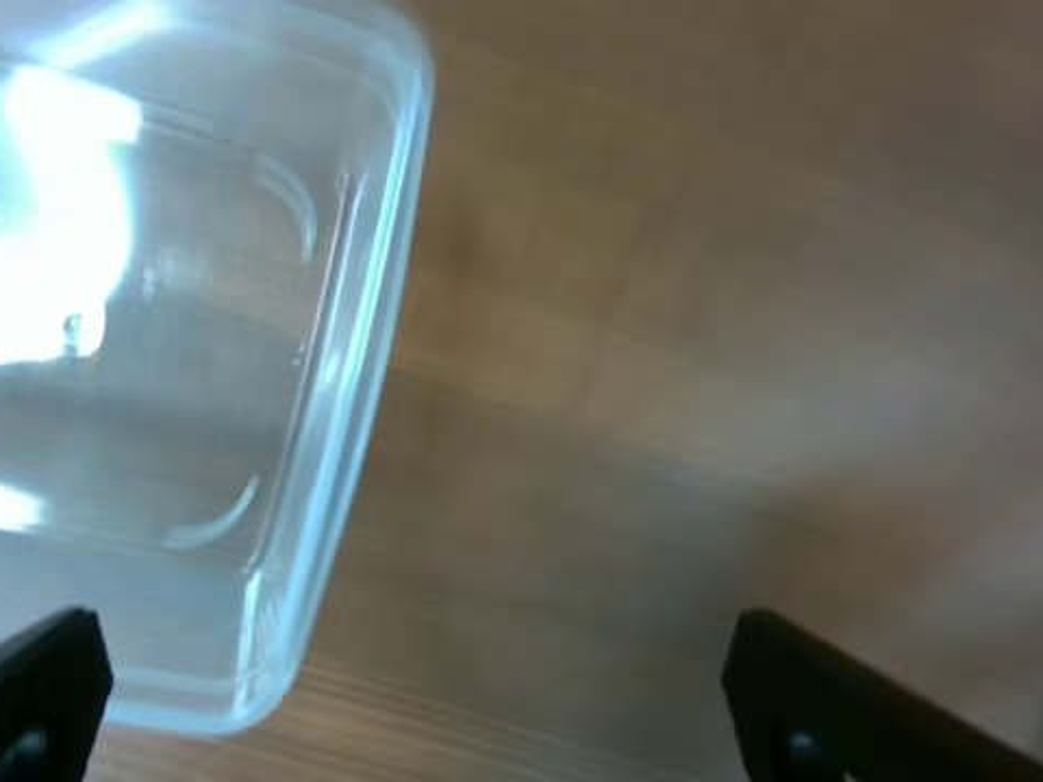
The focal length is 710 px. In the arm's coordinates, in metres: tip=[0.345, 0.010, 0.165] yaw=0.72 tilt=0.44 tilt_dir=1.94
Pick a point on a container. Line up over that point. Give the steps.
Container: pixel (70, 194)
Where the gripper would land: (349, 461)
Error right in the picture ≈ -0.098 m
Error up in the picture ≈ 0.096 m
Picture right, in the arm's axes = (cos(yaw), sin(yaw)) = (cos(0.72), sin(0.72)) = (0.752, 0.659)
Picture up, in the arm's axes = (-sin(yaw), cos(yaw)) = (-0.659, 0.752)
Move = error right * picture right + error up * picture up = -0.098 * (0.752, 0.659) + 0.096 * (-0.659, 0.752) = (-0.137, 0.008) m
Target = tip + move = (0.345, 0.010) + (-0.137, 0.008) = (0.208, 0.018) m
Length of the move = sqrt((-0.137)^2 + 0.008^2) = 0.137 m
Lined up to begin with (within 0.02 m)? 0.137 >= 0.02, so no
